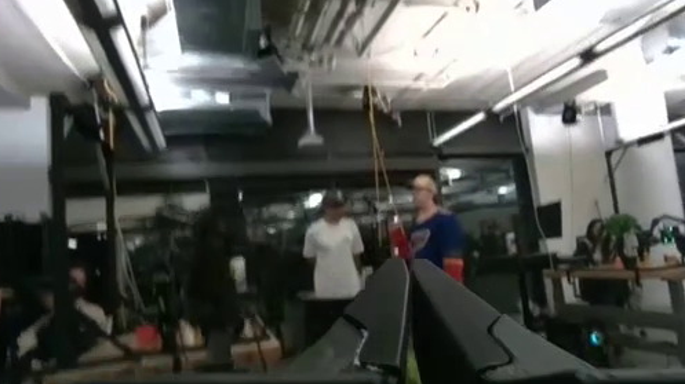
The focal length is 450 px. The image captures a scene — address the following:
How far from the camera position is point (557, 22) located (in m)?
3.50

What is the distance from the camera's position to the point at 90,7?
239.5cm

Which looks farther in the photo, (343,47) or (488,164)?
(488,164)

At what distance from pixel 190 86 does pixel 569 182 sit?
13.985 ft

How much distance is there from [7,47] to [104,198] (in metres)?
1.25

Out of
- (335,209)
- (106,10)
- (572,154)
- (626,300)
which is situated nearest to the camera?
(106,10)

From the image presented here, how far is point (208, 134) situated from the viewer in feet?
16.69

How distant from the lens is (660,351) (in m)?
3.06

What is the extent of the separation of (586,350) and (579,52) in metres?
2.41

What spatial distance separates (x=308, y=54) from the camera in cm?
428.4

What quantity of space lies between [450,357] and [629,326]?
149.97 inches

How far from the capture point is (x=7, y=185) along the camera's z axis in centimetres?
324.8

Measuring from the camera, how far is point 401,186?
520.8cm

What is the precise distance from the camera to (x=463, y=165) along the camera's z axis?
5385mm

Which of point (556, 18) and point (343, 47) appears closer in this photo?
point (556, 18)

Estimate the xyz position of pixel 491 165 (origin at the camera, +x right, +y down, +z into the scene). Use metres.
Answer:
(1.820, -0.318, 5.378)

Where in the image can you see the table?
(232, 353)

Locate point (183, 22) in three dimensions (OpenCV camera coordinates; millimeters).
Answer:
(-1157, -1245, 3424)
